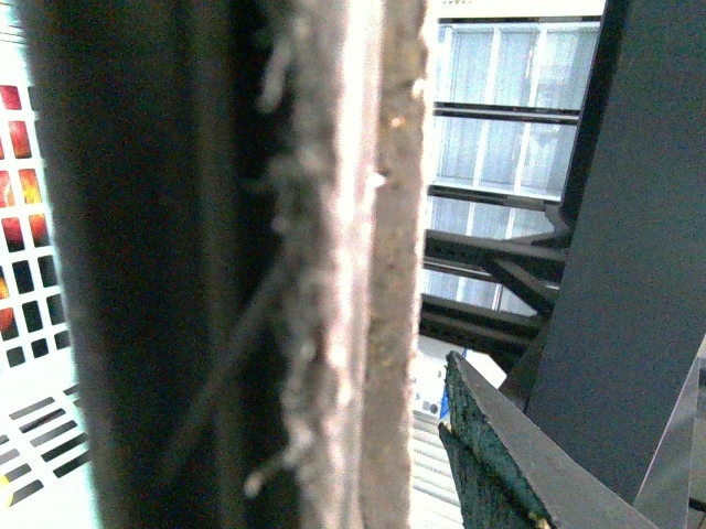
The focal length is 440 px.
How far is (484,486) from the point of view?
0.245ft

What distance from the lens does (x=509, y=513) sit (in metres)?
0.067

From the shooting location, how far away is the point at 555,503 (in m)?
0.059

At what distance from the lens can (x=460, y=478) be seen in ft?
0.278

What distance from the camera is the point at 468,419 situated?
8.1 centimetres

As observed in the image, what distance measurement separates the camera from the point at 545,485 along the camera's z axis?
0.203 ft

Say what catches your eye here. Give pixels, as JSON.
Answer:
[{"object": "brown handle", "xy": [364, 277]}]

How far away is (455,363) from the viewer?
0.093m

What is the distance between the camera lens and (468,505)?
0.267ft
